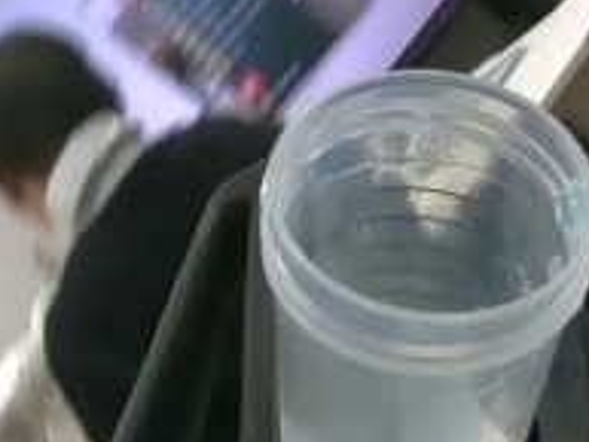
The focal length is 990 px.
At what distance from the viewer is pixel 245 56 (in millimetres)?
2849

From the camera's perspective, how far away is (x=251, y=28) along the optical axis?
2.86 meters

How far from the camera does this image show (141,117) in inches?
109.17

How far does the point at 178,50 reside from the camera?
280.7 cm

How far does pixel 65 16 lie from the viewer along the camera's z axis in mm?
2754

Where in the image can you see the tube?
(410,382)

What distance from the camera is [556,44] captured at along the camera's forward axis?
1.68 m
